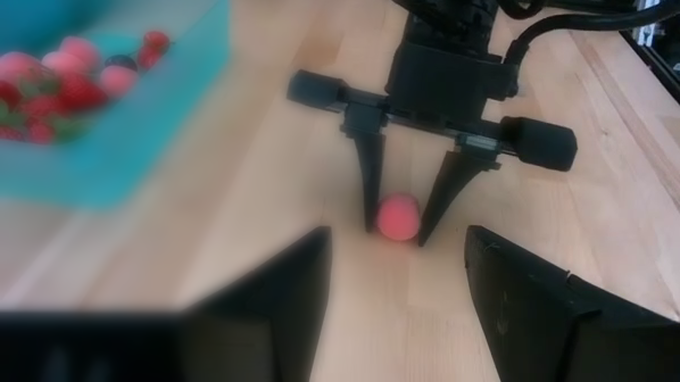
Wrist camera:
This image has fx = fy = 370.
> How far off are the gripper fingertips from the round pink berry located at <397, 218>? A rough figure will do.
0.15 m.
